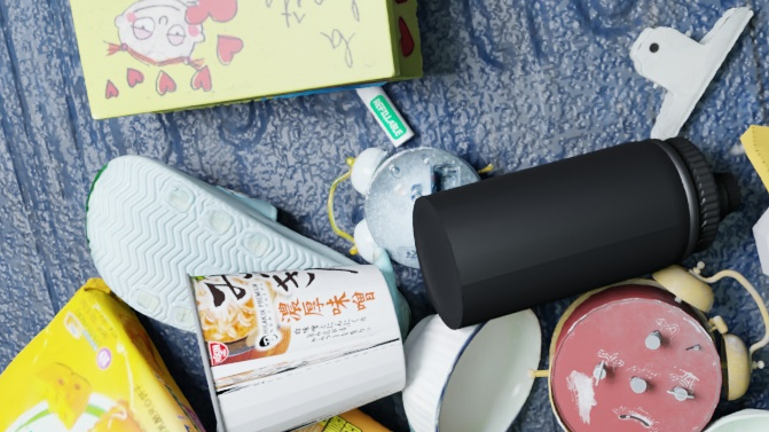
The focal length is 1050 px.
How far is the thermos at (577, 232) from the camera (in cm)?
67.3
